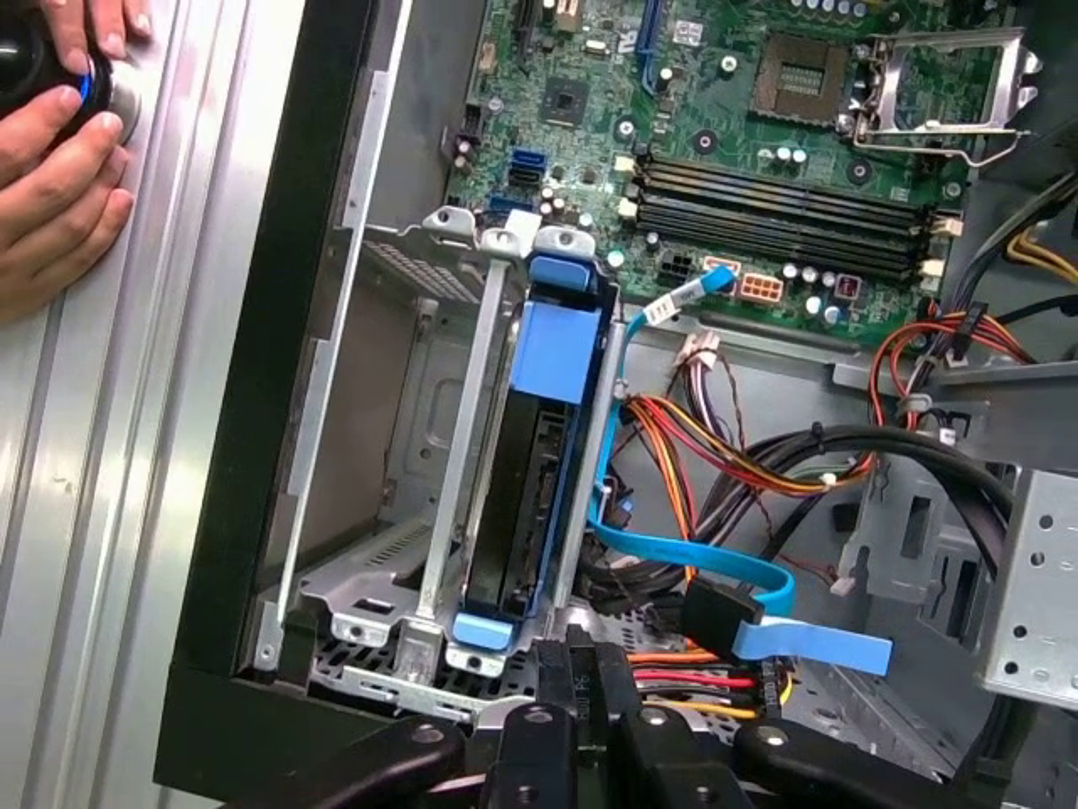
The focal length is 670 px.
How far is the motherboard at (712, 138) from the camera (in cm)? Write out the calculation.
Actual size ≈ 24.2 cm
Edges: (469, 101), (967, 178)
Size in pixels = sqrt((967 - 469)^2 + (178 - 101)^2) = 504 px
Distance = focal length * actual size / size in pixels = 670 * 24.2 / 504 = 32.2 cm
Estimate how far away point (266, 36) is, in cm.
36.0
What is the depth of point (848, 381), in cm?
32.2
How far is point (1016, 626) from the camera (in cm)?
17.5
